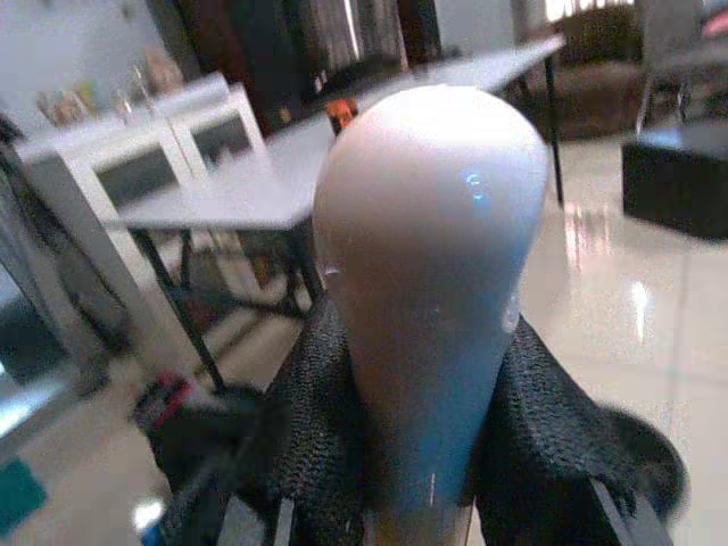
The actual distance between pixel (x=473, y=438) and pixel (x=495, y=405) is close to 0.006m.
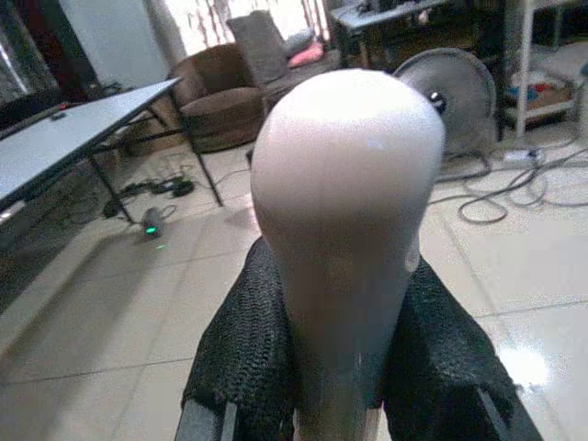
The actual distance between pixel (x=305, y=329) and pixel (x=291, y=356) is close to 0.007m.
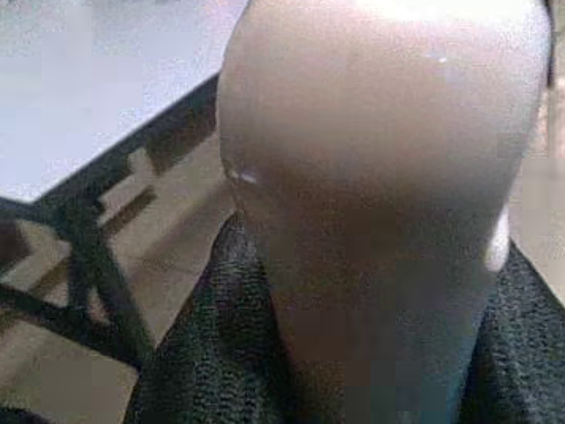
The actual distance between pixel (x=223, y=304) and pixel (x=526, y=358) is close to 0.030m.
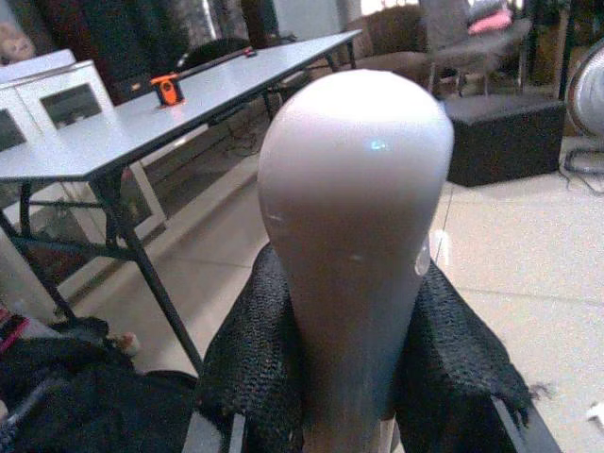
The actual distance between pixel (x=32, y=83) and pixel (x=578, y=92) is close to 1.880m.
